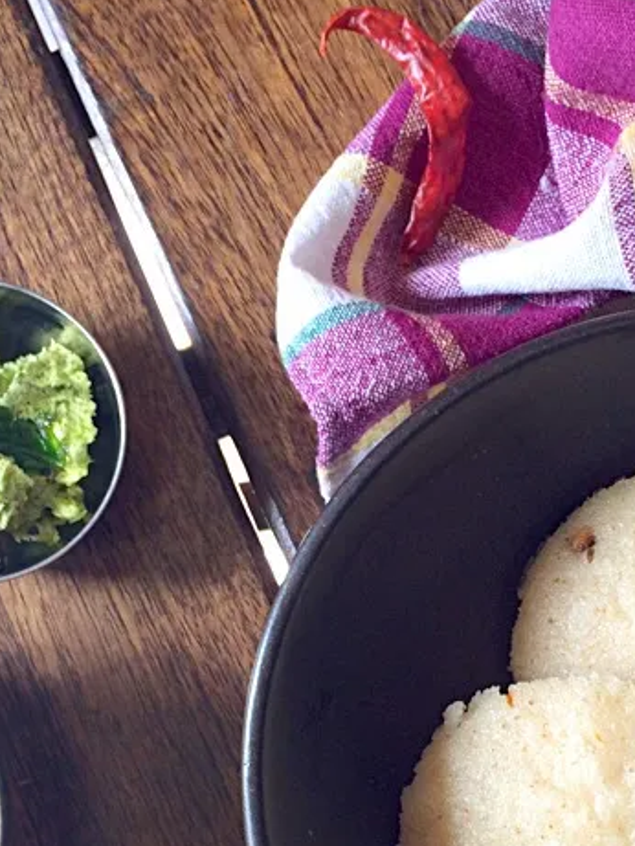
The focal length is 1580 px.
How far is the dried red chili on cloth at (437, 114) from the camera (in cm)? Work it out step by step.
Edges: (336, 13), (433, 242)
Real size: about 5.3 cm
Apparent size = sqrt((433 - 336)^2 + (242 - 13)^2) = 249 px
Distance = focal length * real size / apparent size = 1580 * 5.3 / 249 = 33.6 cm
